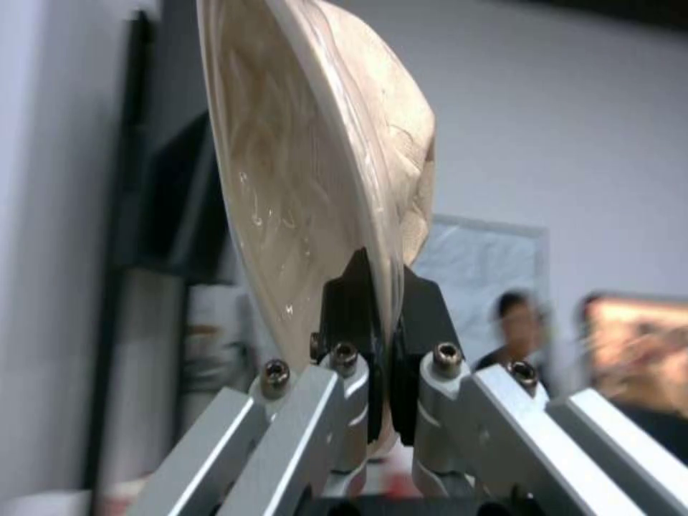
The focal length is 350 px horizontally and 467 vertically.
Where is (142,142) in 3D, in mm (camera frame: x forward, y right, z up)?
(663, -386, 164)

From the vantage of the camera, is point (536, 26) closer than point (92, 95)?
No

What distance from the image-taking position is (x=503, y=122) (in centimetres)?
281.7

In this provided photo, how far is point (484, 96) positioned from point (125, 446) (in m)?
2.91

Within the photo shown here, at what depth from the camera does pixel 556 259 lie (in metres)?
2.77

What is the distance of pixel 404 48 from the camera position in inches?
109.29

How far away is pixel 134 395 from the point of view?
92.2 centimetres

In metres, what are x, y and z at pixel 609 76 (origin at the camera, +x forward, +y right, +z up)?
(2.924, 2.263, 1.152)

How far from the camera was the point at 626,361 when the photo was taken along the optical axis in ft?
3.63

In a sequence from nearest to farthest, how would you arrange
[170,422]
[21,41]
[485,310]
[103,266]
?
[21,41]
[103,266]
[170,422]
[485,310]

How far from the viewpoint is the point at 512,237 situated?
273.2cm

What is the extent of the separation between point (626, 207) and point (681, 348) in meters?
2.28

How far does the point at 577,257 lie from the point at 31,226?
10.728 feet

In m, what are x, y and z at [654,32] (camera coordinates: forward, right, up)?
(2.984, 2.693, 1.455)

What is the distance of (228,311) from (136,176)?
1.97m

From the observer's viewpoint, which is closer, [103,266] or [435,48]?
[103,266]

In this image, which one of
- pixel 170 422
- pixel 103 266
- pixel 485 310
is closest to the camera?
pixel 103 266

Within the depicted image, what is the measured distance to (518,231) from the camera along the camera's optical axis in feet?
9.01

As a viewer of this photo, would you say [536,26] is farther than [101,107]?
Yes

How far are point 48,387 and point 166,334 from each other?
1.524ft

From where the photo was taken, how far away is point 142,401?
98.3 cm

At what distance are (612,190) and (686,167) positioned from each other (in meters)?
0.70

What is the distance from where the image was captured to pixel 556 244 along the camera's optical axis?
2.78m
